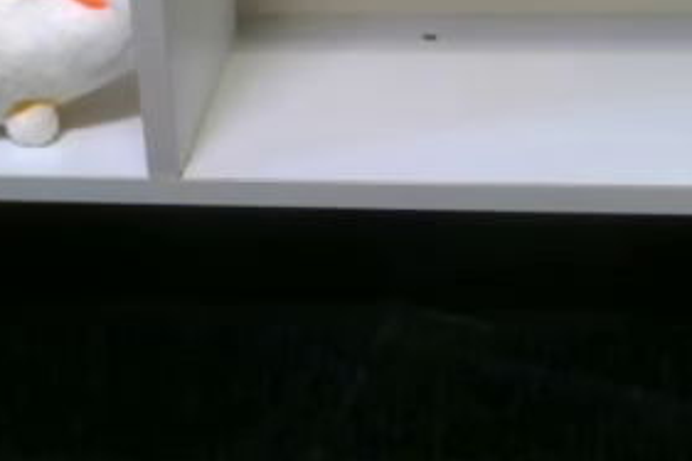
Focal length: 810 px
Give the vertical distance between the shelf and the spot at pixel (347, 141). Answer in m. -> 0.000 meters.
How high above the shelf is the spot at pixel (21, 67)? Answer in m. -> 0.038 meters.
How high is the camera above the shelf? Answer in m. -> 0.161 meters.
